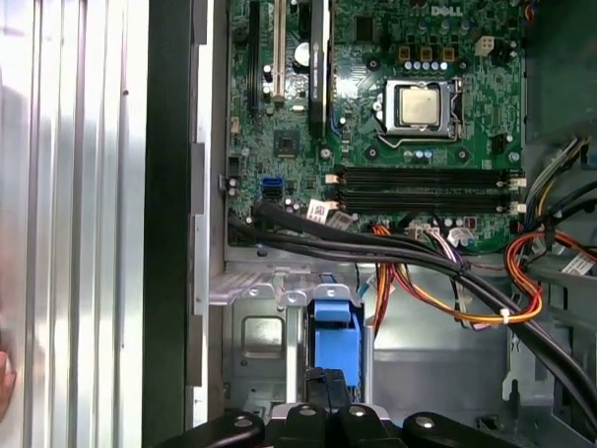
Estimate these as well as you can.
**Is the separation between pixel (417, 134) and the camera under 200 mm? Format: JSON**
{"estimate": false}

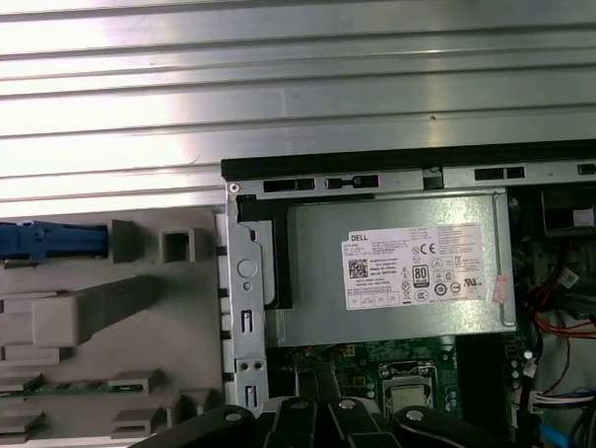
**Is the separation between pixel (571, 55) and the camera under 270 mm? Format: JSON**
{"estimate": false}

